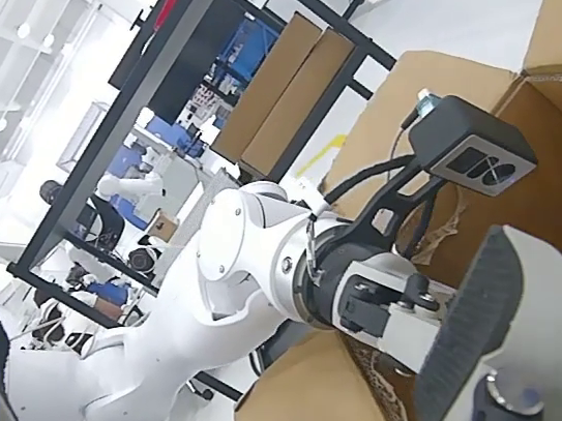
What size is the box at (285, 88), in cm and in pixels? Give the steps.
True size ≈ 29.8 cm
Endpoints: (238, 161), (323, 31)
Size in the image = √((323 − 238)² + (161 − 31)²) = 155 px
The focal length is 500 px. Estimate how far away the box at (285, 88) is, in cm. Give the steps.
Depth = focal length × true size / size in the image = 500 × 29.8 / 155 = 96.1 cm
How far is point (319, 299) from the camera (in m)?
0.305
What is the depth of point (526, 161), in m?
0.277
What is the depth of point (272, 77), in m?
0.962
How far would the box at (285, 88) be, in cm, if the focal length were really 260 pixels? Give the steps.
Depth = focal length × true size / size in the image = 260 × 29.8 / 155 = 50.0 cm
